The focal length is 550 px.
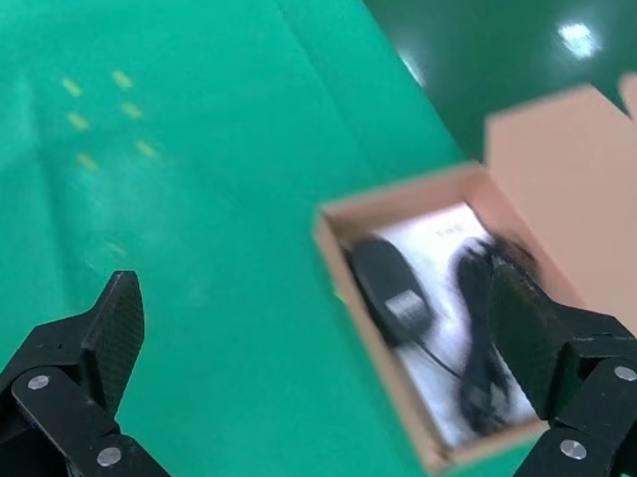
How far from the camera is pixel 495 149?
0.544m

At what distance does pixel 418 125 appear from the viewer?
2.143ft

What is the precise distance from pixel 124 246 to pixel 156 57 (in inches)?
10.59

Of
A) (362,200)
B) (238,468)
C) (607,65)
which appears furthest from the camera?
(607,65)

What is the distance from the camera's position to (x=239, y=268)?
0.519 meters

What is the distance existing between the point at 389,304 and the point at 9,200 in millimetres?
380

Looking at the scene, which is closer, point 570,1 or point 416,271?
point 416,271

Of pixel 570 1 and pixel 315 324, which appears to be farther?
pixel 570 1

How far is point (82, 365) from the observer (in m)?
0.105

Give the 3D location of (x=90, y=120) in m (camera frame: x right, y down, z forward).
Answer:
(-0.251, -0.129, 0.592)

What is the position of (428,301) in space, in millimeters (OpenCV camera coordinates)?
(96, 56, 496)

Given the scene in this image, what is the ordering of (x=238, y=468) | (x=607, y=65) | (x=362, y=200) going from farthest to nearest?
(x=607, y=65) > (x=362, y=200) > (x=238, y=468)

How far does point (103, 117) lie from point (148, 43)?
0.430 feet

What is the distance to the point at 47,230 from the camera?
0.511 meters

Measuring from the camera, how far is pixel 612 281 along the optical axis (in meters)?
0.467

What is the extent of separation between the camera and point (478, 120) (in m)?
0.671

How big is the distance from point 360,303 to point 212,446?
17.2 cm

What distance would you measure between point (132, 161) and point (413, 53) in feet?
1.260

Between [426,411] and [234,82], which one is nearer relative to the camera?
[426,411]

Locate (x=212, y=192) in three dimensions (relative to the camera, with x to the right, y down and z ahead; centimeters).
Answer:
(-11.0, -4.6, 56.2)

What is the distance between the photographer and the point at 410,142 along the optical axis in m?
0.638

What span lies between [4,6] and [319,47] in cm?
40.3

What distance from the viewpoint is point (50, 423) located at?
8.5 centimetres
